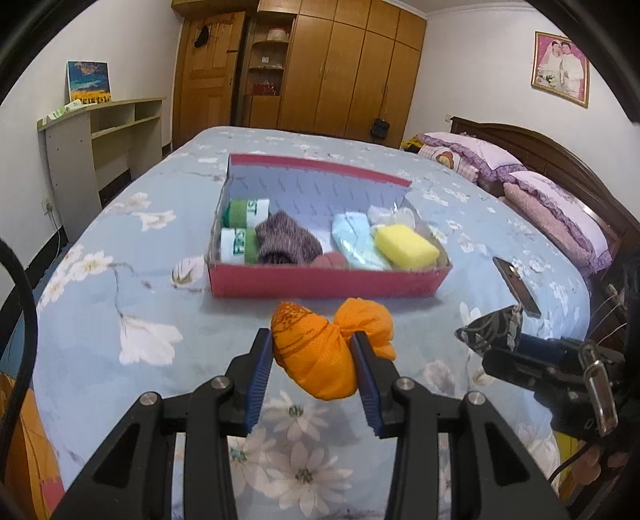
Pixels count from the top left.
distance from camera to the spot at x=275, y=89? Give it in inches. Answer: 92.7
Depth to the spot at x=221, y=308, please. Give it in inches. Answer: 8.8
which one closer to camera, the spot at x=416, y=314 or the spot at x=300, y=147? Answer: spot at x=416, y=314
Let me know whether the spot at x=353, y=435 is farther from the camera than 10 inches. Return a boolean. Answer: False
